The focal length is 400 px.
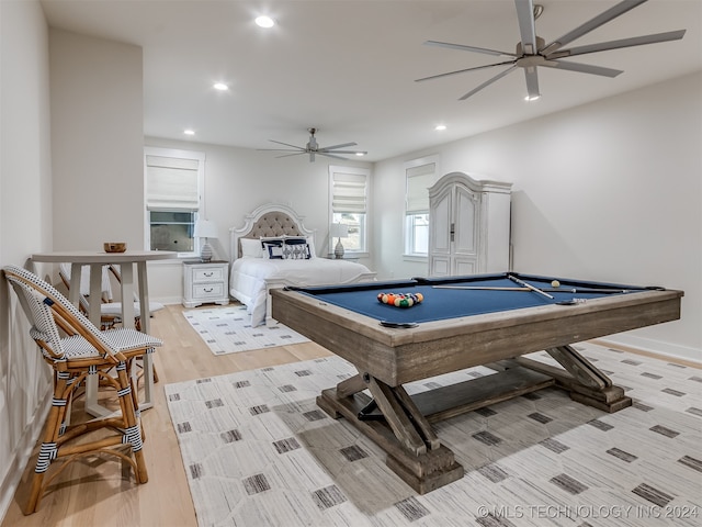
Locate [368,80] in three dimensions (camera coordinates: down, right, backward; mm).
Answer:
(-1772, 165, -3867)

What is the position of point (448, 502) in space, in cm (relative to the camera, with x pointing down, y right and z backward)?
(101, 41, -169)

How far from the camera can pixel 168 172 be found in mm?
6297

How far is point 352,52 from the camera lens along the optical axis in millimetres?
3250

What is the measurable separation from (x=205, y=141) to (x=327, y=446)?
562cm

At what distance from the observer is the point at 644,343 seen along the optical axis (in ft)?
13.2

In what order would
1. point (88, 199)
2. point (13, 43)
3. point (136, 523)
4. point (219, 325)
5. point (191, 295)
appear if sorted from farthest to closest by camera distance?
1. point (191, 295)
2. point (219, 325)
3. point (88, 199)
4. point (13, 43)
5. point (136, 523)

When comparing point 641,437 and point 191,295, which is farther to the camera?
point 191,295

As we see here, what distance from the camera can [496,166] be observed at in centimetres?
558

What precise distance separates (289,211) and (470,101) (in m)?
3.81

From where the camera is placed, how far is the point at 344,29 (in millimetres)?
2889

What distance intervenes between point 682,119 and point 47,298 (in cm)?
501

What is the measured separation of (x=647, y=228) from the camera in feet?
13.0

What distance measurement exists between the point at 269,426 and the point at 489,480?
123cm

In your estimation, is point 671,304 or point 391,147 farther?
point 391,147

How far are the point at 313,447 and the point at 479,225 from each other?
3762 millimetres

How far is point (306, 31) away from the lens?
2920 millimetres

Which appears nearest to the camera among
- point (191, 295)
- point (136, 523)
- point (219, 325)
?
point (136, 523)

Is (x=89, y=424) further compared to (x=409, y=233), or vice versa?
(x=409, y=233)

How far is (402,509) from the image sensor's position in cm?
164

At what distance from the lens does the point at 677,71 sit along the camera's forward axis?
3.60 metres

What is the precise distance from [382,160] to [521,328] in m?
6.58

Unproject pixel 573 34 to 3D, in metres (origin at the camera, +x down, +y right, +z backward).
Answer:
(-1.19, 1.16, -2.08)
